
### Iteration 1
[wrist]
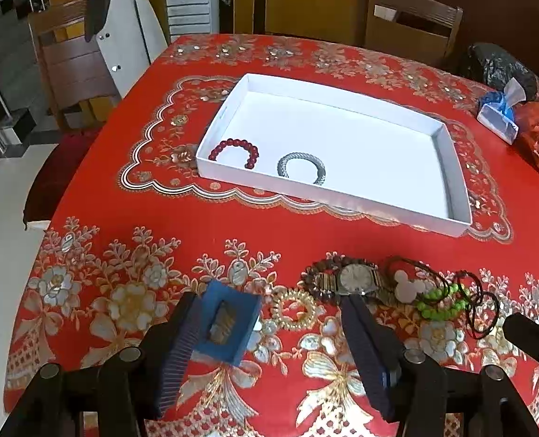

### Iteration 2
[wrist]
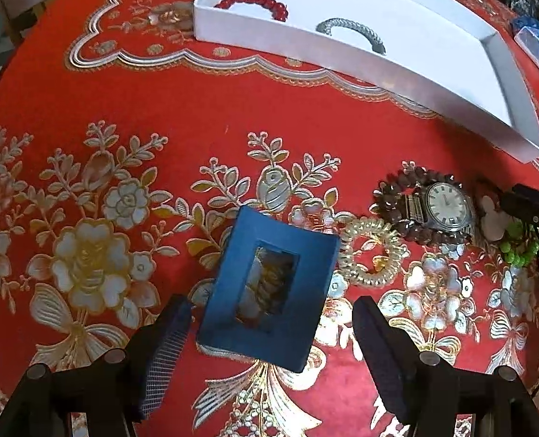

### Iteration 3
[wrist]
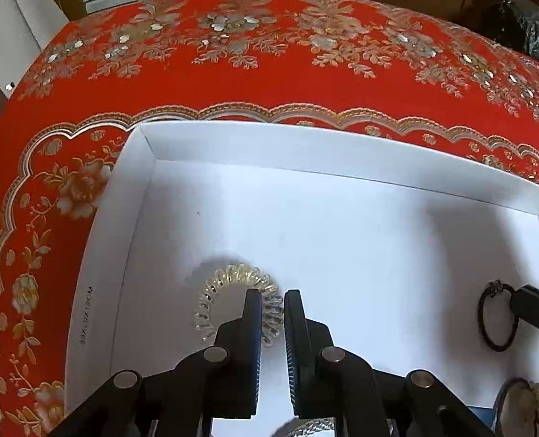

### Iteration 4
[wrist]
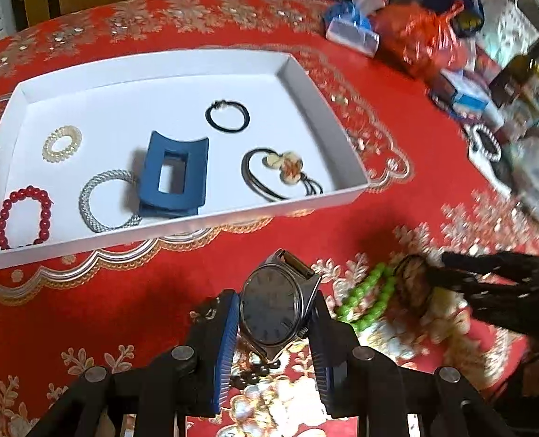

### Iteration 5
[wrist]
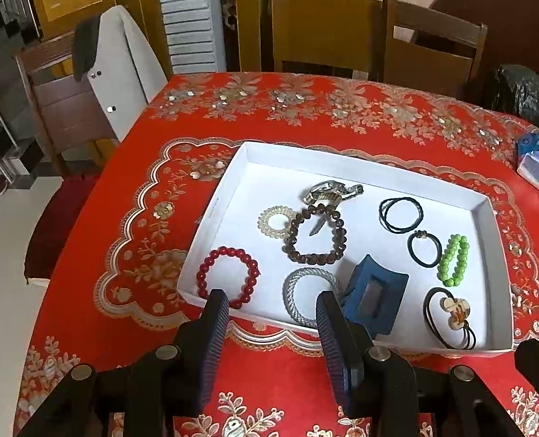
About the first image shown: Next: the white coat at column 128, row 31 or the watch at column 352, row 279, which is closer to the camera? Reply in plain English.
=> Pretty sure it's the watch.
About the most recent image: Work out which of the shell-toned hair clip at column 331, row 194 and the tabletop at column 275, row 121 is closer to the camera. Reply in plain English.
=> Closer: the shell-toned hair clip
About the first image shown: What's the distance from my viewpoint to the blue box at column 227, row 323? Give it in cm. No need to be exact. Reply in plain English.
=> I'd say 24 cm.
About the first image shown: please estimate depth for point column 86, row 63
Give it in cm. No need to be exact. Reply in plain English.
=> Roughly 73 cm.
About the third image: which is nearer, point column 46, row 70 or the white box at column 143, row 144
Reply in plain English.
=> The white box at column 143, row 144 is closest.
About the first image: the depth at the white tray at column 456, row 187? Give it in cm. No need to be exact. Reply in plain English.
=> About 34 cm.
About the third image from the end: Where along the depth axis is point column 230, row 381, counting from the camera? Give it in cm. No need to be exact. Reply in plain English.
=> I'd say 7 cm.
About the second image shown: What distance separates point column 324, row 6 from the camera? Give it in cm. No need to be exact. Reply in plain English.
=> About 21 cm.
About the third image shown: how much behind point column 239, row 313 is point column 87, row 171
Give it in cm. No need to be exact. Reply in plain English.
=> It's 4 cm farther away.
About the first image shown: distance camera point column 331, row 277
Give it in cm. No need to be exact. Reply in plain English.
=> About 27 cm.
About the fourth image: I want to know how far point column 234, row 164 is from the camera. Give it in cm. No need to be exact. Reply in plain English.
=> 26 cm from the camera.
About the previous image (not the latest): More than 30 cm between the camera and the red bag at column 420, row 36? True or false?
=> true
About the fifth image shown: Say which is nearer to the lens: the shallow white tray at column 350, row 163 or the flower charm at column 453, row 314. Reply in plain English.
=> The flower charm is in front.
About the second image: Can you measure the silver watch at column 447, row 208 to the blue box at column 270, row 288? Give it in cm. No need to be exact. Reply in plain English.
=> Just about 12 cm.
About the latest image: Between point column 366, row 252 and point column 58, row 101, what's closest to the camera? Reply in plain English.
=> Point column 366, row 252 is nearer.
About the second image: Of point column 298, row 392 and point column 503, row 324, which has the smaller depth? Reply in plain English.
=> Point column 298, row 392 is closer to the camera.
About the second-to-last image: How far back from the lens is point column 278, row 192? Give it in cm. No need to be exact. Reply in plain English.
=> Roughly 26 cm.
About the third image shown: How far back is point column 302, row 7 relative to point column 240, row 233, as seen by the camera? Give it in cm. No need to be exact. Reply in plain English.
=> Depth difference is 12 cm.
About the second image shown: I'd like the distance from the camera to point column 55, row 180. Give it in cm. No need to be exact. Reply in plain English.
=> Estimated at 14 cm.
